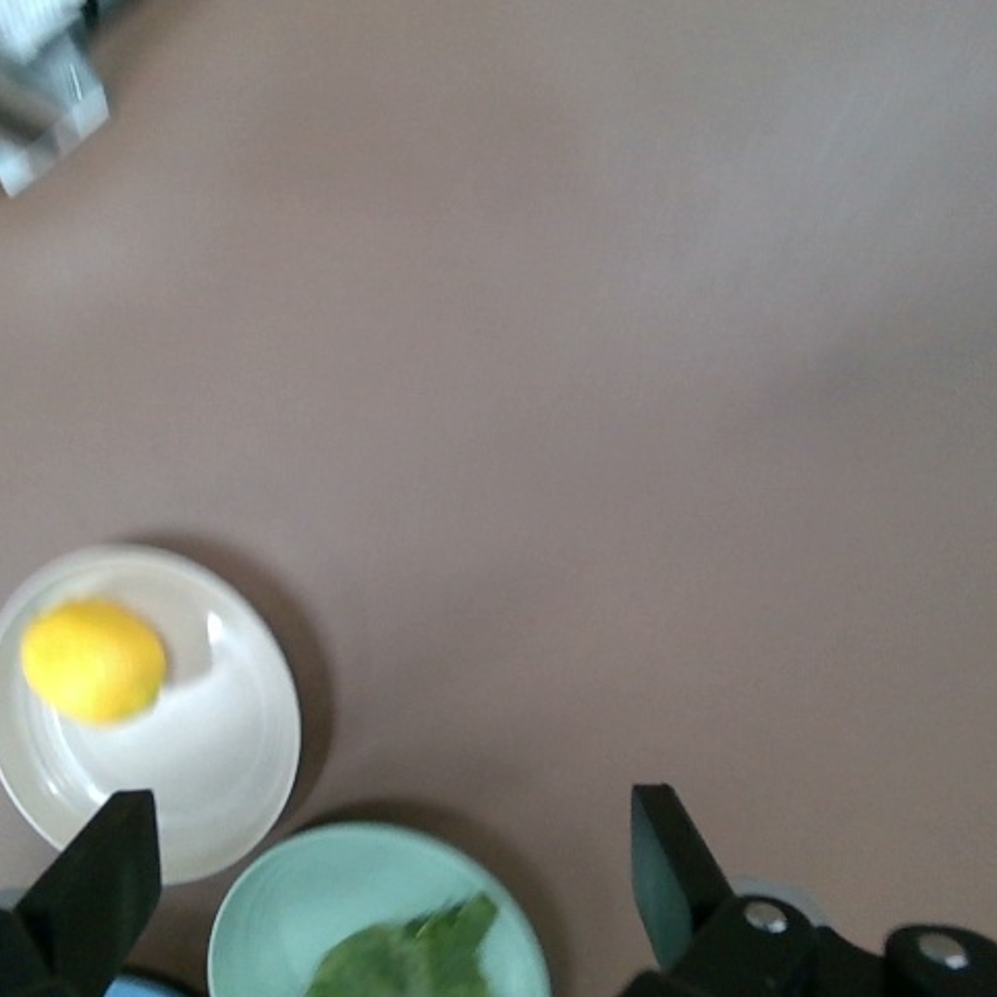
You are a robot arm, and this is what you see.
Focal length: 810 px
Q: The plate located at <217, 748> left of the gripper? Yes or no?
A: yes
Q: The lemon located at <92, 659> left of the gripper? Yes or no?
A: yes
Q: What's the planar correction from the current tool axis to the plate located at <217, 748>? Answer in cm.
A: left: 12.1 centimetres, then down: 11.7 centimetres
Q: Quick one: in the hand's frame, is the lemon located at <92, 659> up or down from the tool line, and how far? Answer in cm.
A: down: 5.6 centimetres
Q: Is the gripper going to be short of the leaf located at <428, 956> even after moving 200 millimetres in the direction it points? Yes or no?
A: yes
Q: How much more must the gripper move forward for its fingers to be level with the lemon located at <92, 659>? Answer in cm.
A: 26.3 centimetres
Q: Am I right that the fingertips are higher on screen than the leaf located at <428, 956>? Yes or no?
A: yes
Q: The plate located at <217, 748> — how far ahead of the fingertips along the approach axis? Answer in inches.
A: 11.4 inches
